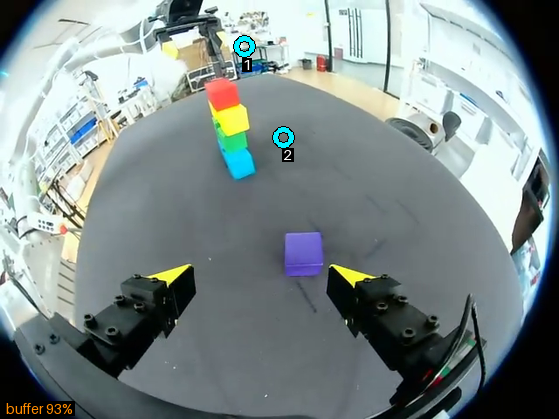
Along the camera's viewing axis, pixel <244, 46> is 119.7 inches out.
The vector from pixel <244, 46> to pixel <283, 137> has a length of 174.4 inches.
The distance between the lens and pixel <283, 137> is 11.8 inches.
